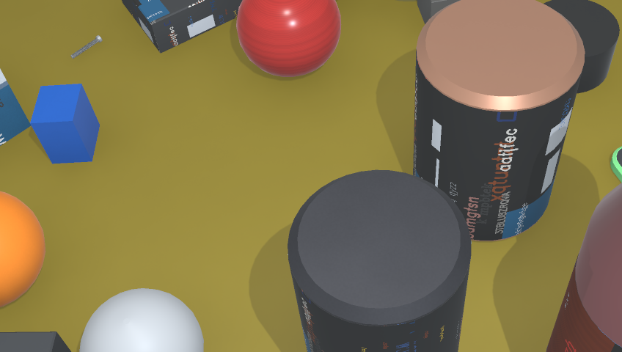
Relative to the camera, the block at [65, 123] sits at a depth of 453 mm.
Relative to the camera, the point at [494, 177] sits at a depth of 375 mm.
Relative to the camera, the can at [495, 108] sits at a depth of 339 mm.
